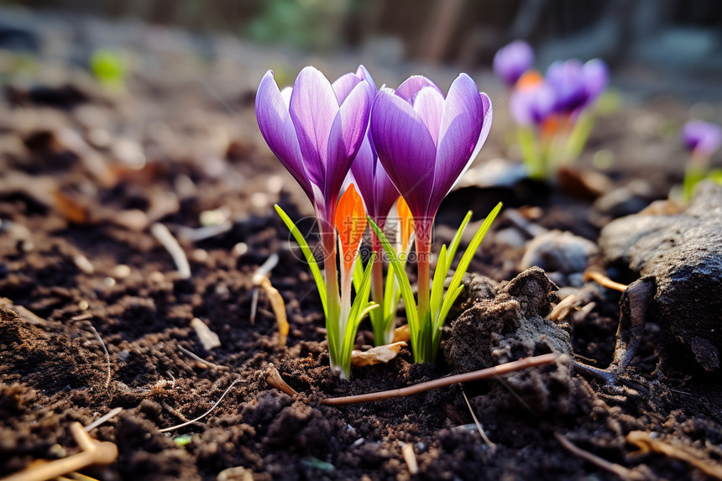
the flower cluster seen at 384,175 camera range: 229 millimetres
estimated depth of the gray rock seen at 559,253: 305 millimetres
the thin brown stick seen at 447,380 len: 83 millimetres
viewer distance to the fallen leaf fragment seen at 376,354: 237 millimetres
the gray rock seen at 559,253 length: 38 millimetres
